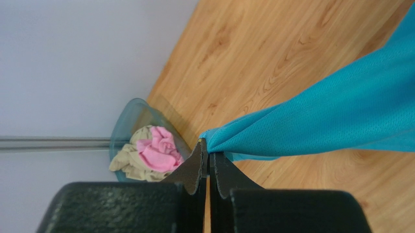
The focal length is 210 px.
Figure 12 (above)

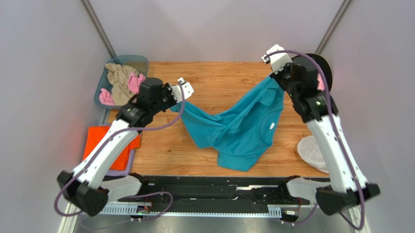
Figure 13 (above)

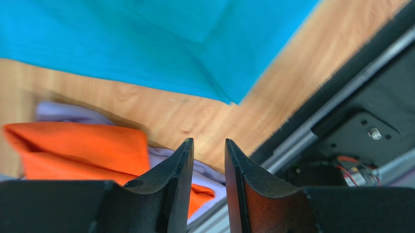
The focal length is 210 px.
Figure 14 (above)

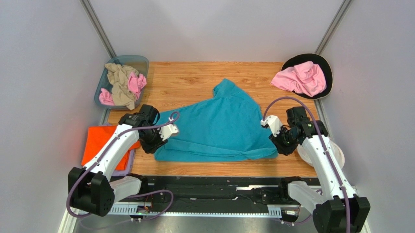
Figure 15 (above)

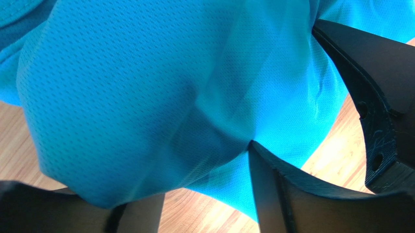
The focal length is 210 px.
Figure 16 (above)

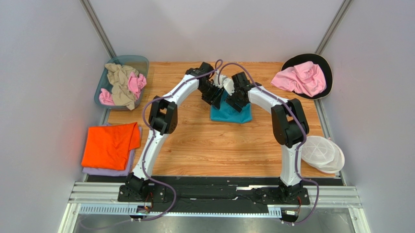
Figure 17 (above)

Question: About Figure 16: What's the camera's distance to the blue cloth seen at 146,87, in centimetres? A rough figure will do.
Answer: That's 7cm.

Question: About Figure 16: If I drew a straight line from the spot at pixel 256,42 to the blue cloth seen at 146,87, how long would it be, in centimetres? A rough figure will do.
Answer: Around 7cm.

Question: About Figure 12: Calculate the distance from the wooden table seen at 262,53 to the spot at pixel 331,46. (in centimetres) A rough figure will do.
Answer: My estimate is 13cm.

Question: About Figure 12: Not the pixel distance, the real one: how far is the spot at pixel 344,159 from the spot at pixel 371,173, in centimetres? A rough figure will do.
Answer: Roughly 4cm in a straight line.

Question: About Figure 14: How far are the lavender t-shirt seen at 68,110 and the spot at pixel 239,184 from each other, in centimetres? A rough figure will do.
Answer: Close to 21cm.

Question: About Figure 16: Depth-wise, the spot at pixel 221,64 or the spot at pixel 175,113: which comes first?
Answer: I'd say the spot at pixel 175,113.

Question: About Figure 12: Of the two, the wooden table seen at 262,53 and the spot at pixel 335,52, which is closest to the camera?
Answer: Closer: the spot at pixel 335,52

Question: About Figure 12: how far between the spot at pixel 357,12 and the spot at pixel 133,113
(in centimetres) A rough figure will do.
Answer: The distance is about 60cm.

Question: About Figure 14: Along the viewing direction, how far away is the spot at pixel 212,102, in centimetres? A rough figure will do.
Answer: About 22cm.

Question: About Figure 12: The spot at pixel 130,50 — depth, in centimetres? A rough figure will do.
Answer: 56cm, roughly.

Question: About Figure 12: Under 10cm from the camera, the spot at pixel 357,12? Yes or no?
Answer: no

